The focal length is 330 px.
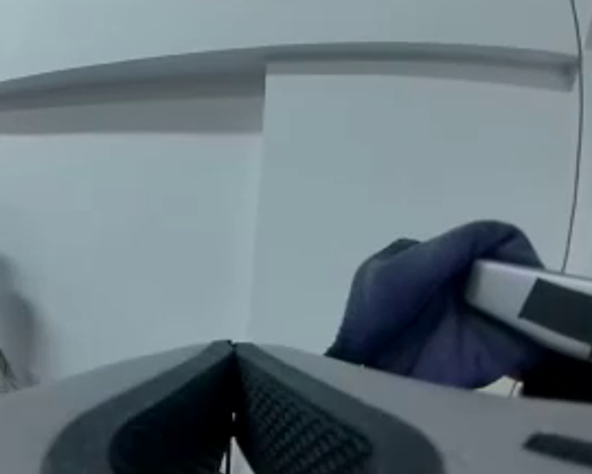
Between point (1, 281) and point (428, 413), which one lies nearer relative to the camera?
point (428, 413)

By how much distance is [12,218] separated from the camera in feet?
3.158

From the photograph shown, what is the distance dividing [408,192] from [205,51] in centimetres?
52.3

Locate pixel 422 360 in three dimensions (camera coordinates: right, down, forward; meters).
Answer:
(0.064, 0.063, 0.167)

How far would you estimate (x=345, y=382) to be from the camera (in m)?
0.092

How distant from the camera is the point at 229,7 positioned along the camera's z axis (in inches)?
23.73

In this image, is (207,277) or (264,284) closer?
(264,284)

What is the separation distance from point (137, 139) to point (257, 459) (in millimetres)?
927

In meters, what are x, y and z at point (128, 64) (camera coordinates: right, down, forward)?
(-0.408, -0.423, 0.674)

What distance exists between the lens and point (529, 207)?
62.5 cm

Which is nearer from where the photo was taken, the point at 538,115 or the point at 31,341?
the point at 538,115

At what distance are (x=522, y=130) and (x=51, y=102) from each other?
1.354 meters

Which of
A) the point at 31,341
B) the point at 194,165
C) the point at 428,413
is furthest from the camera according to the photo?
the point at 31,341

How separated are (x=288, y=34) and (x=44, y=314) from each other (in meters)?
1.195

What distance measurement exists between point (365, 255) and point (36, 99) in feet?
3.918

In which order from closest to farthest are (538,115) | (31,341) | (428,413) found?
(428,413) → (538,115) → (31,341)

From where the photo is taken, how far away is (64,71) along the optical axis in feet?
2.261

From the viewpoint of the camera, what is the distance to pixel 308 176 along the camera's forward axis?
67.9cm

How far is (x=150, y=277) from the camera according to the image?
0.884 m

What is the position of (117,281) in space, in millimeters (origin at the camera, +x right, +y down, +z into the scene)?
(-527, 150, 906)

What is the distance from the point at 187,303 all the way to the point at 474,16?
3.132ft

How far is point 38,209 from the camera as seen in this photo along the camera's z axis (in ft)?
3.063

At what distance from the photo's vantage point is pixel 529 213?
627 mm
